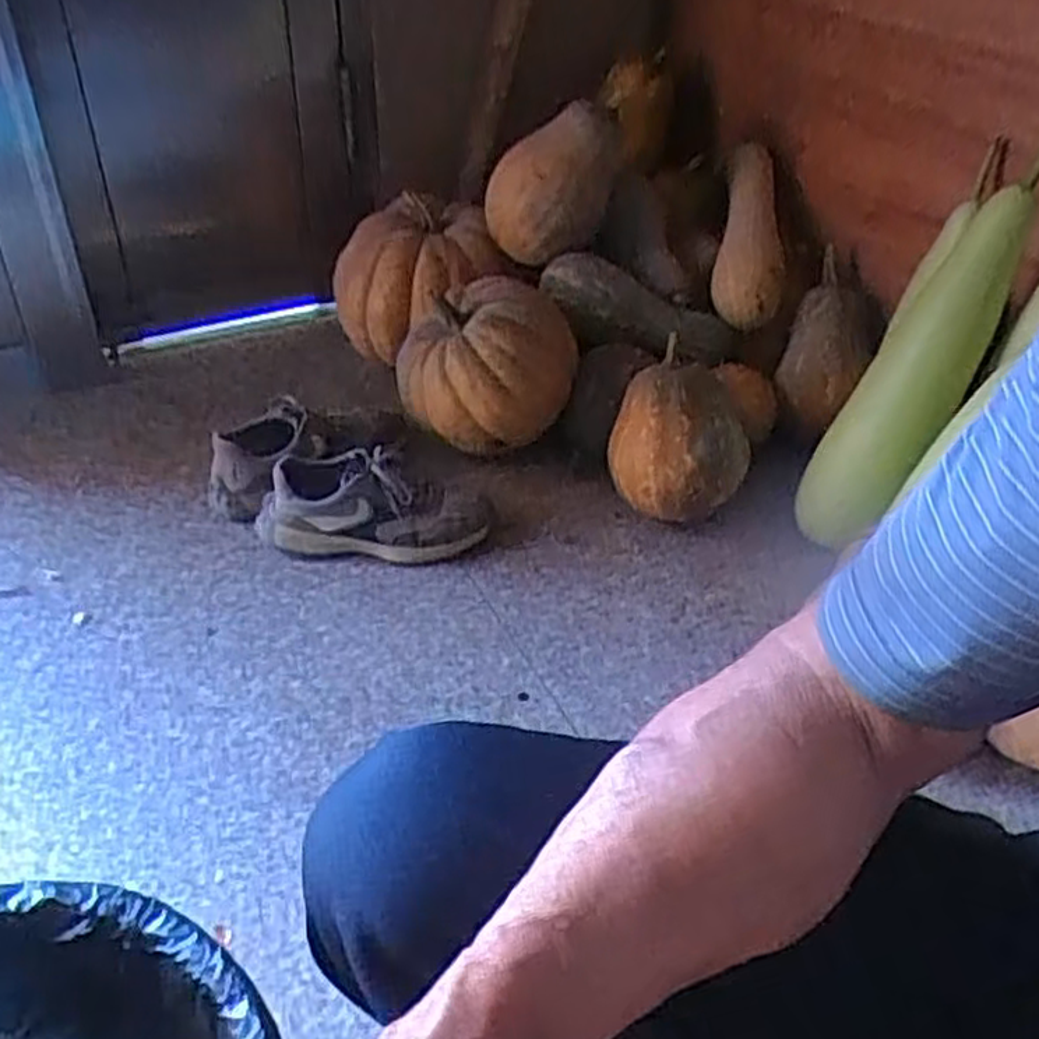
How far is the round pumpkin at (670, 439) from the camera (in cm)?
107.4
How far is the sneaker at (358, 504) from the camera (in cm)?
105.9
